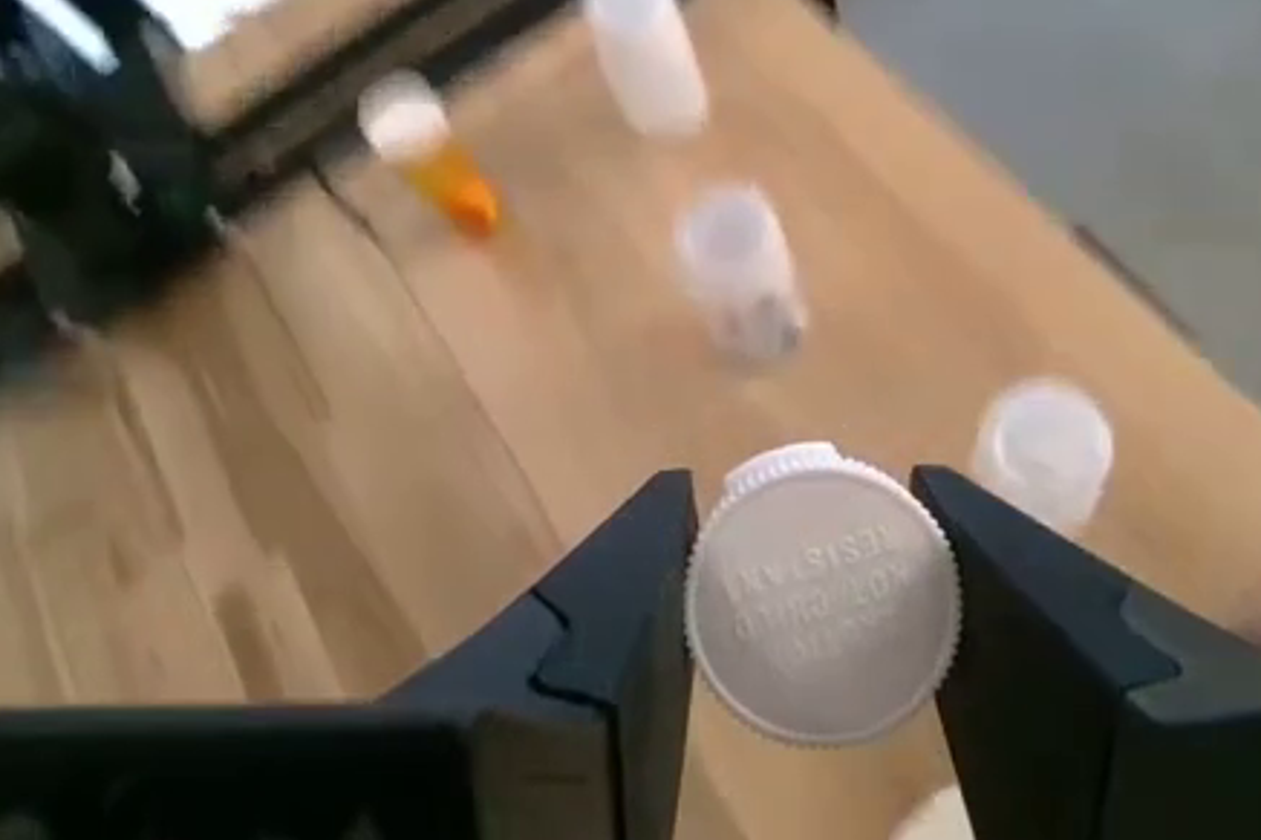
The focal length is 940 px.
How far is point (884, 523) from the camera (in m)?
0.088
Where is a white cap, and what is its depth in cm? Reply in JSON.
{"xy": [823, 581], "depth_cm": 8.7}
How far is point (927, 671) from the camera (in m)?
0.087
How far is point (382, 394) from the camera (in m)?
0.514
